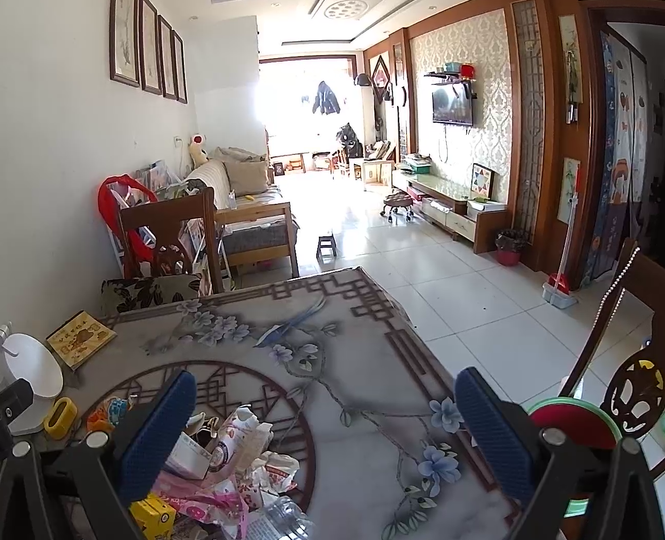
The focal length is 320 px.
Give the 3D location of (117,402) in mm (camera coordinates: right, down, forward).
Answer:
(-316, 193, 356)

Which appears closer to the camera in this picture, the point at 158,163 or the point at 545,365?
the point at 545,365

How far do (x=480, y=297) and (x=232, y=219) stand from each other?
178.1 centimetres

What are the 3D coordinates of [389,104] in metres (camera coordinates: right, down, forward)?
(0.857, -2.487, 4.262)

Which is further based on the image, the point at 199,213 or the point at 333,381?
the point at 199,213

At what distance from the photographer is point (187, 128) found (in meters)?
2.73

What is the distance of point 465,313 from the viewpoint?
1827 mm

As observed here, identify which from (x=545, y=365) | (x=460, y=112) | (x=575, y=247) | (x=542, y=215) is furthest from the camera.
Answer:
(x=460, y=112)

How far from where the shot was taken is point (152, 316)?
68.5cm

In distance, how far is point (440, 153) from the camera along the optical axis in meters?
3.41

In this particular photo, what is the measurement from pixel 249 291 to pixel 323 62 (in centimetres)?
518.9

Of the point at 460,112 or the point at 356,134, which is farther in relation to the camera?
the point at 356,134

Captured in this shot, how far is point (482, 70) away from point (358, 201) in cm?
227.8

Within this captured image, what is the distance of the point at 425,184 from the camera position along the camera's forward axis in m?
3.27

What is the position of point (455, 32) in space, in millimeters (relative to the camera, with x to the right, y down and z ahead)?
(1276, -2456, 2404)

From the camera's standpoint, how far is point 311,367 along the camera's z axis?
1.709ft

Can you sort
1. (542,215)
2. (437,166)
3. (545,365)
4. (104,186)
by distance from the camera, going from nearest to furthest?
(104,186)
(545,365)
(542,215)
(437,166)

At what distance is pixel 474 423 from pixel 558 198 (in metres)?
2.52

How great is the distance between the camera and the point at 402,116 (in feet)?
12.99

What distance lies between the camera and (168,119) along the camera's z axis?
6.835 feet

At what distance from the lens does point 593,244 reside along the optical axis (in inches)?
70.03

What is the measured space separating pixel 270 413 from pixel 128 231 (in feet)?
3.19

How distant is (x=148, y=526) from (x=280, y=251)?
86.55 inches
